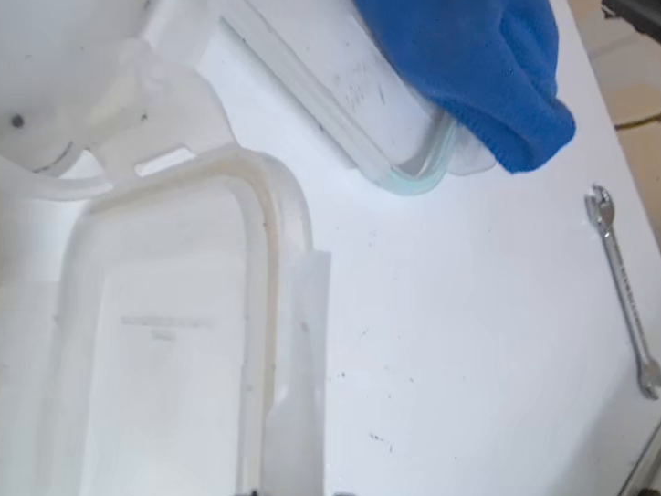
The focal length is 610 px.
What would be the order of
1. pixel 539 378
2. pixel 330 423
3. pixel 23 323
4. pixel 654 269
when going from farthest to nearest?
1. pixel 654 269
2. pixel 539 378
3. pixel 330 423
4. pixel 23 323

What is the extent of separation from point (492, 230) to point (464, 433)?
11.6 centimetres

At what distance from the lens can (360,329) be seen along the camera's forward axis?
1.004ft

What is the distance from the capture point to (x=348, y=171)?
0.32 meters

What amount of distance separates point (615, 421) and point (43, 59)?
0.42 m

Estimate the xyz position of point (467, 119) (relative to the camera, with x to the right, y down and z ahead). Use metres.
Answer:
(0.076, -0.069, 0.345)

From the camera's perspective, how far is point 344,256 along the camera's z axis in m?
0.31

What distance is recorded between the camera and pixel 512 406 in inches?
14.78

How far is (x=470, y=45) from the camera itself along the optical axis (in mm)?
314

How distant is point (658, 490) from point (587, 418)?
0.08 m

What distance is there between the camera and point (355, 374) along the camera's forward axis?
11.80 inches

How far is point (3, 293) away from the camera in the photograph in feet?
0.67

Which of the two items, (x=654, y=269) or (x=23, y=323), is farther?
(x=654, y=269)

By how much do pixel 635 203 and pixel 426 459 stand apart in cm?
31.1

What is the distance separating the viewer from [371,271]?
31.6 centimetres

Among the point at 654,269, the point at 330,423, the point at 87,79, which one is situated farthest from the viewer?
the point at 654,269

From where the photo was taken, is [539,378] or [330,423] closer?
[330,423]

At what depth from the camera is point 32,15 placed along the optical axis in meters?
0.22

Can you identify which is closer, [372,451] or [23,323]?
[23,323]

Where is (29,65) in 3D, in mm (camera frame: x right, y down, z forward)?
(-113, -64, 217)

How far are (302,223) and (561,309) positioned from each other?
0.34 meters

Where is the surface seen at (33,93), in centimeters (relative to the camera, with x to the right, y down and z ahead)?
(-11.1, -5.4, 21.7)

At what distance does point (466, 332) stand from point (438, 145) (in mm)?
102
